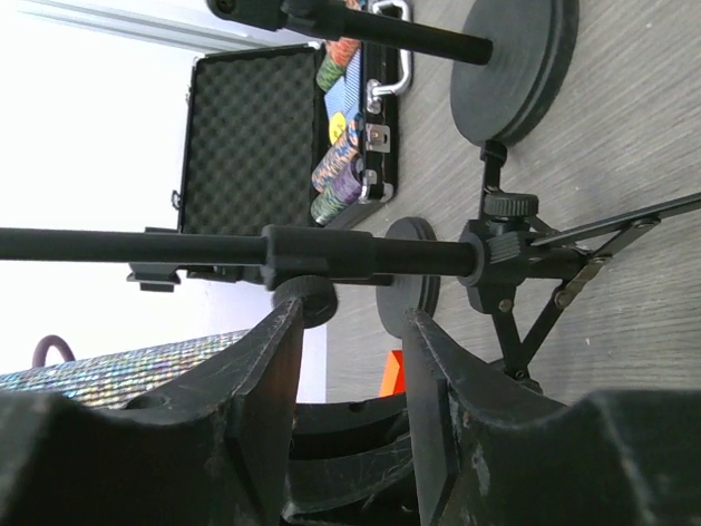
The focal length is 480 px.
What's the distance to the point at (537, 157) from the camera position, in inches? About 10.9 in from the camera.
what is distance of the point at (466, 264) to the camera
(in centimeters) I'd say 19.7 cm.
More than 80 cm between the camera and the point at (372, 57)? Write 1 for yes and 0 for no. 0
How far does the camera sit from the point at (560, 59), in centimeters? Roughly 25.1 cm from the viewpoint.
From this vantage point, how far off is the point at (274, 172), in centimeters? It's 69.8 cm away.
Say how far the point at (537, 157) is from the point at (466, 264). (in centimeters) Estimated: 11.7 cm.
